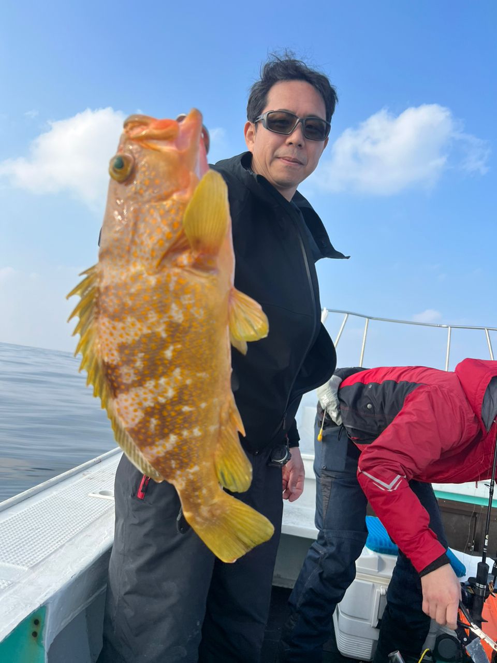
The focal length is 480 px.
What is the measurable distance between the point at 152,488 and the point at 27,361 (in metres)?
21.6

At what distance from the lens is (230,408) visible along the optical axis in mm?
1316

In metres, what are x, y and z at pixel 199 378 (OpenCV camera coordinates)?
(-0.13, 0.12, 1.26)

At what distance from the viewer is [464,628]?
2.44 meters

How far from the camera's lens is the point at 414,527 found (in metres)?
2.52

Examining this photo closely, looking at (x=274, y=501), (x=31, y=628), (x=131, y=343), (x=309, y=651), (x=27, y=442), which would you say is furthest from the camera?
(x=27, y=442)

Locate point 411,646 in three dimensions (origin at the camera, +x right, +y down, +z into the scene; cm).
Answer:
(112, 217, 329)

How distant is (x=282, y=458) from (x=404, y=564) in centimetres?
170

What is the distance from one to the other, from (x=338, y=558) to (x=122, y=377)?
253cm

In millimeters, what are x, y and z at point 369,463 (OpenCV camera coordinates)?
(670, 728, 2646)

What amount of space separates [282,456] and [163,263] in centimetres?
134

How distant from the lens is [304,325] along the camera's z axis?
203 cm

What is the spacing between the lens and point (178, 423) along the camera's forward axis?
1.29m

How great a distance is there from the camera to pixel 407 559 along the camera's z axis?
3281 millimetres

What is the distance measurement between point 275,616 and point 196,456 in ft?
11.5

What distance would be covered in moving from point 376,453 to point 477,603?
1.01 metres

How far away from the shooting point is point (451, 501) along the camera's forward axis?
5438mm

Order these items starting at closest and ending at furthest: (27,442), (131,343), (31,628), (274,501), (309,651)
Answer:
(131,343), (31,628), (274,501), (309,651), (27,442)

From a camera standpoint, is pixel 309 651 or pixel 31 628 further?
pixel 309 651

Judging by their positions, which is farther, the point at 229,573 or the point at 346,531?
the point at 346,531

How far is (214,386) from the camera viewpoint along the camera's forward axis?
1.28 meters

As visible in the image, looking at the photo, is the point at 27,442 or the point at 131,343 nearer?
the point at 131,343

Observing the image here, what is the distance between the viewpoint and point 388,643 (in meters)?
3.31
